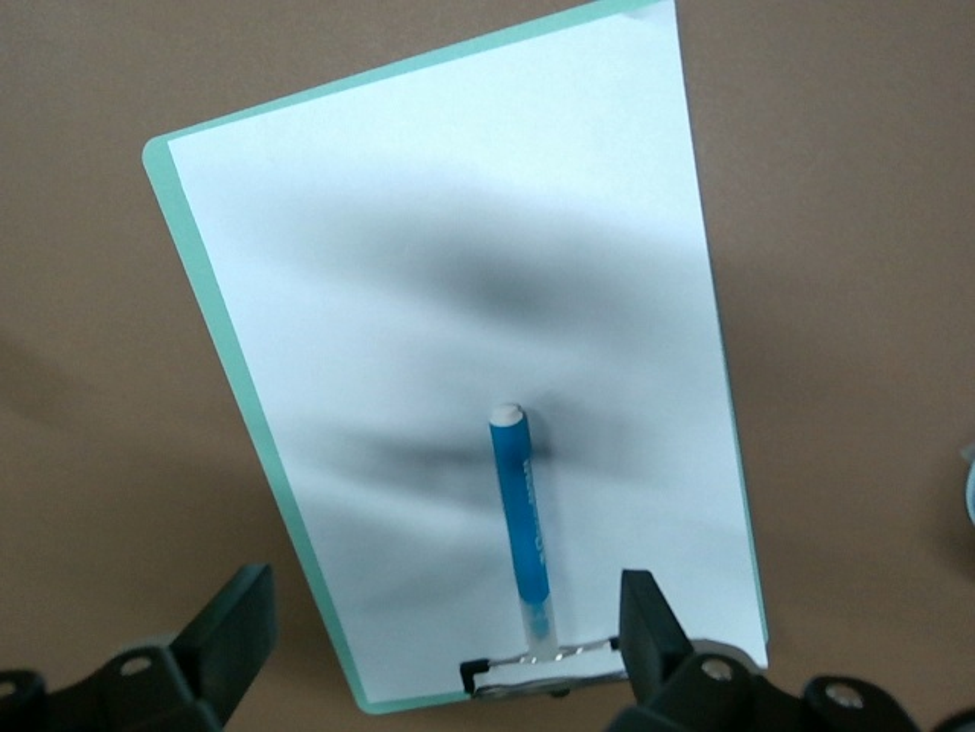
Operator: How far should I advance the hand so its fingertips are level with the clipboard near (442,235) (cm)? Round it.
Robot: 10
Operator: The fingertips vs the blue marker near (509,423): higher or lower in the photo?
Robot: Lower.
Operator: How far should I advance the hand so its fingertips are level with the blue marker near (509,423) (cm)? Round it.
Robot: 10
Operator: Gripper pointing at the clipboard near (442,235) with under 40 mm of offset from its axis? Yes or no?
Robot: No.
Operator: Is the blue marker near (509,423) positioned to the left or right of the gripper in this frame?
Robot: right
